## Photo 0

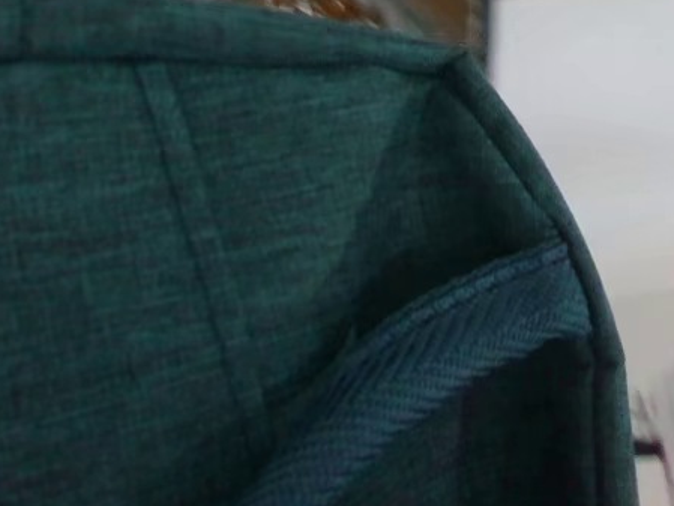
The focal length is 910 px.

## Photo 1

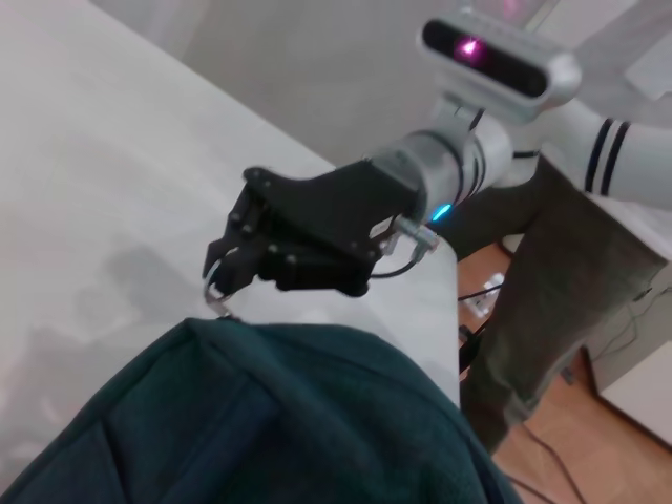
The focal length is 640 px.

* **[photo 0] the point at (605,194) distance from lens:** 114.9 centimeters
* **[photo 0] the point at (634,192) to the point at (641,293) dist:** 67.8 centimeters
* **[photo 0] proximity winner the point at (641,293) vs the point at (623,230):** the point at (623,230)
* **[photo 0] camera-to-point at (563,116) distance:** 89.2 centimeters
